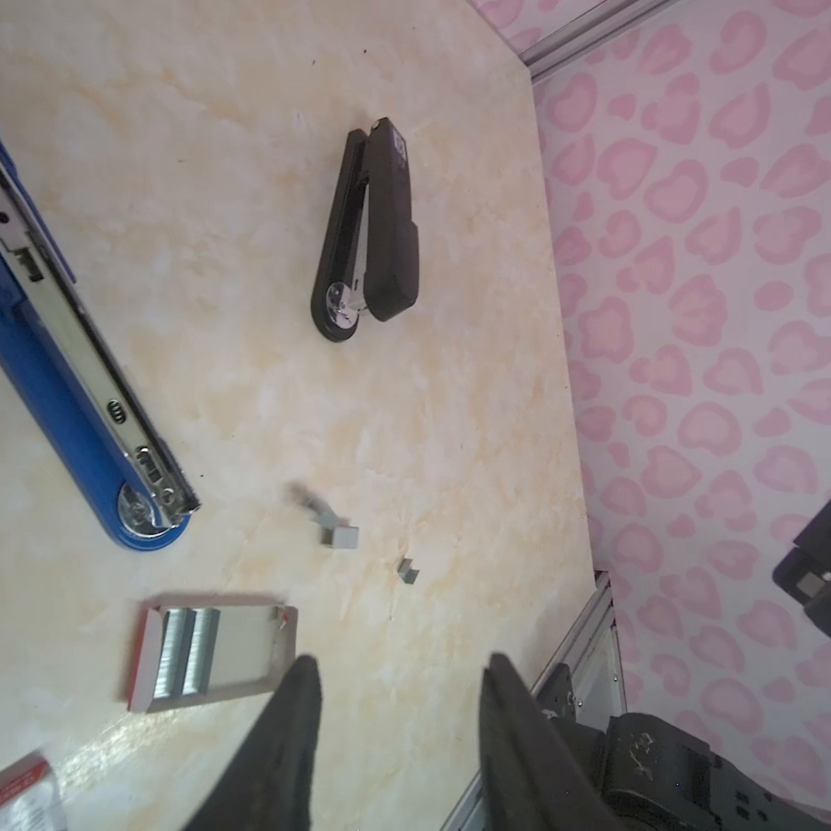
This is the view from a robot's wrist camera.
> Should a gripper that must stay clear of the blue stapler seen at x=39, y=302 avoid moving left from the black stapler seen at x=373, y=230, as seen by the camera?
Yes
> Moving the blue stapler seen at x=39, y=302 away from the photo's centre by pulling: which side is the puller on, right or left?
Left
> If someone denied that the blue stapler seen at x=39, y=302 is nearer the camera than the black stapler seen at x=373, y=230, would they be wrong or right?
Wrong
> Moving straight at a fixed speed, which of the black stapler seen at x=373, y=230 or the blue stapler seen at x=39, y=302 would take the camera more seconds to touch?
The black stapler
